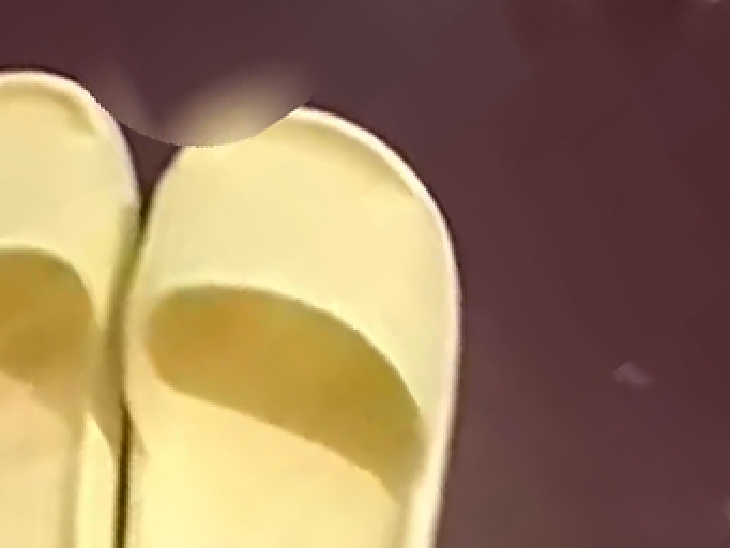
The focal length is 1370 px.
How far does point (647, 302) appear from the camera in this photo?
1.793ft

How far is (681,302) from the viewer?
1.797 ft

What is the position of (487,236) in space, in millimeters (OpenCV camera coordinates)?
(46, -14, 523)

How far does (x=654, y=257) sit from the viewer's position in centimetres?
54.0

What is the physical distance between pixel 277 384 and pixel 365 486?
7.0 cm

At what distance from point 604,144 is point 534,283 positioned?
0.059 m

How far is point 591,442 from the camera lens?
1.811 ft

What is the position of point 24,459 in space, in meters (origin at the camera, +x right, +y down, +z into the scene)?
(-0.108, 0.059, 0.425)

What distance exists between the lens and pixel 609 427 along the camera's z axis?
0.552 m

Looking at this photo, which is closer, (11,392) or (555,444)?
(11,392)

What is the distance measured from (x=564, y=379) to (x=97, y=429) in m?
0.203

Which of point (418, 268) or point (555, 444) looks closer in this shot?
point (418, 268)

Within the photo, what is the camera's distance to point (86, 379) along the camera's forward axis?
0.428 meters

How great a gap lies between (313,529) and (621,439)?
18.6cm

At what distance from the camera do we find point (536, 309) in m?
0.538

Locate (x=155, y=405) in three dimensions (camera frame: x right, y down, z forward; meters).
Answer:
(-0.067, 0.042, 0.430)

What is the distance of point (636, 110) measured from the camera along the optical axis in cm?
51.9

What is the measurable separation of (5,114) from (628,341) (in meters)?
0.255

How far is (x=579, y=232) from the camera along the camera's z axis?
0.531 metres

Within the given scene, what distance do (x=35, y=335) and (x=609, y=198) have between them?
0.728ft
